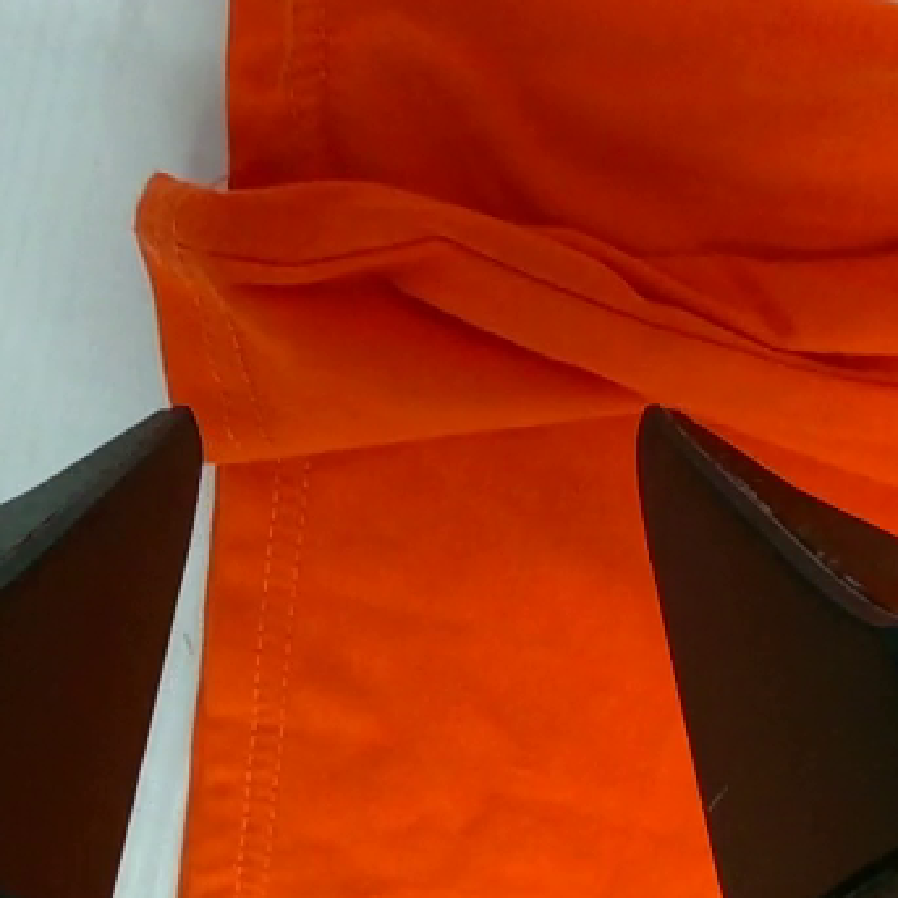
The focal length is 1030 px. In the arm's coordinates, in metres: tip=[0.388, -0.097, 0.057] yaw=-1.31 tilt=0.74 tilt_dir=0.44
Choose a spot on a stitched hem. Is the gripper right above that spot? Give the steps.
Stitched hem: at (265, 692)
Where the gripper would land: (444, 387)
Error right in the image ≈ -0.040 m
Error up in the image ≈ -0.070 m
Image right, in the arm's axes = (cos(yaw), sin(yaw)) = (cos(-1.31), sin(-1.31)) = (0.258, -0.966)
Image up, in the arm's axes = (-sin(yaw), cos(yaw)) = (0.966, 0.258)
Move = error right × image right + error up × image up = -0.040 × (0.258, -0.966) + (-0.070) × (0.966, 0.258) = (-0.078, 0.021) m
Target = tip + move = (0.388, -0.097) + (-0.078, 0.021) = (0.310, -0.076) m
Distance to move = √((-0.078)² + 0.021²) = 0.081 m
Lined up (within 0.02 m)? 0.081 ≥ 0.02, so no
